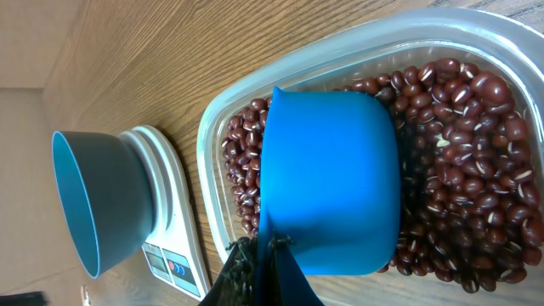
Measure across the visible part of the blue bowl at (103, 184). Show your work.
Physical size ~ 14.1 cm
Edge pixels: (88, 132), (122, 260)
Apparent size = sqrt((122 - 88)**2 + (260 - 132)**2) = 132 px
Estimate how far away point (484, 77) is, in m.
0.089
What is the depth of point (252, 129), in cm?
13.5
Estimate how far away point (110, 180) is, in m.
0.265
